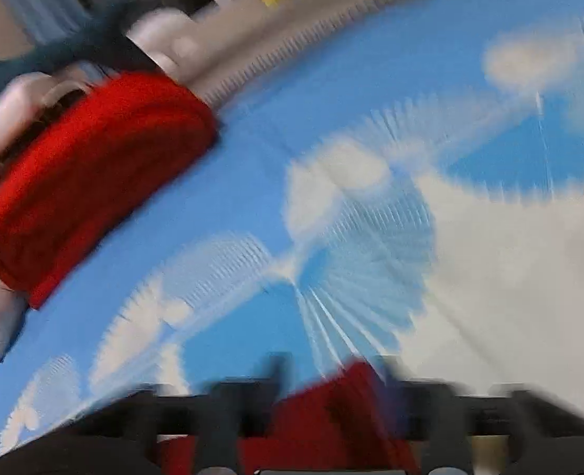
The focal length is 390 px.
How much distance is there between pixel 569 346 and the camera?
0.171 m

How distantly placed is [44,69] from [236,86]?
0.526 meters

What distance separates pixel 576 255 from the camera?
0.205 metres

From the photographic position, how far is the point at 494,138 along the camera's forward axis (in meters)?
0.333

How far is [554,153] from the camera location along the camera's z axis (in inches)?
10.87

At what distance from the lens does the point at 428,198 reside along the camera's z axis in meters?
0.321

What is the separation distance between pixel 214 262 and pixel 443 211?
0.256 metres

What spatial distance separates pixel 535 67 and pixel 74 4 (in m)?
1.849

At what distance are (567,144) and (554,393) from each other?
0.746 ft

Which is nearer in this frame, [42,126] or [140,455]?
[140,455]

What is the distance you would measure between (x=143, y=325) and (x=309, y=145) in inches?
12.40

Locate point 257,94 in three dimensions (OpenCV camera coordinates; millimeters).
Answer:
(-84, -330, 866)

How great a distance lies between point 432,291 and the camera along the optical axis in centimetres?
25.2

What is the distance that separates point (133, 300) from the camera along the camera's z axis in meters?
0.492

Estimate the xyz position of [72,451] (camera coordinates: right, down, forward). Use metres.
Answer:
(-0.042, 0.038, 0.057)

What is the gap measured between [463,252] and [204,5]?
195.4 cm

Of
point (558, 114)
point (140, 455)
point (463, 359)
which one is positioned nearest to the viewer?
point (140, 455)

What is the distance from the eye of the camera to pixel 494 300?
0.220 m

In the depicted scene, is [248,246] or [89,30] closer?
[248,246]

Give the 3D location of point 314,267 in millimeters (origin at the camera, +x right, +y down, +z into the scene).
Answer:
(19, 26, 336)

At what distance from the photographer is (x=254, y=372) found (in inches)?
11.39

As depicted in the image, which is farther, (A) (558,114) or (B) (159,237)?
(B) (159,237)

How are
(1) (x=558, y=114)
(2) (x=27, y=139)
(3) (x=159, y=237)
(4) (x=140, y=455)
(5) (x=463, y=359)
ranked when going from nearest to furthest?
(4) (x=140, y=455) → (5) (x=463, y=359) → (1) (x=558, y=114) → (3) (x=159, y=237) → (2) (x=27, y=139)
